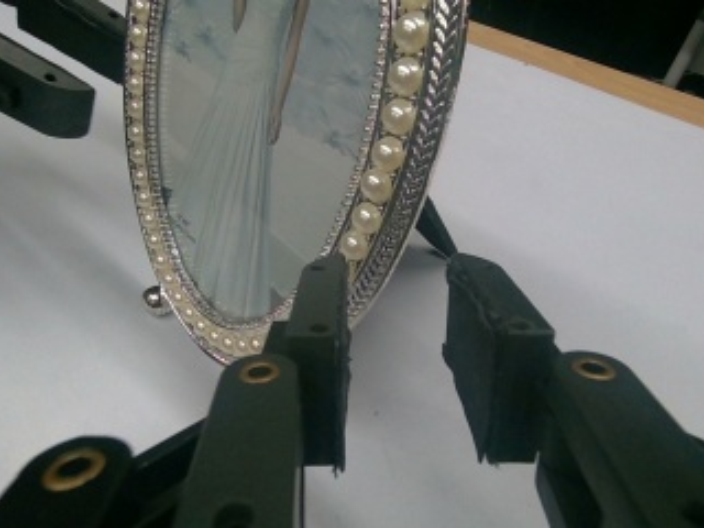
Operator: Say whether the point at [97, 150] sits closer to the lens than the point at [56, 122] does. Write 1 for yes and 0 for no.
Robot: 0
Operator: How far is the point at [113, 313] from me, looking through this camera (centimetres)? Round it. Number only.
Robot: 19
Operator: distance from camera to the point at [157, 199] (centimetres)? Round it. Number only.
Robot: 17
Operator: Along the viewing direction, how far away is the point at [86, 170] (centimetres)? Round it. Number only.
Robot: 25
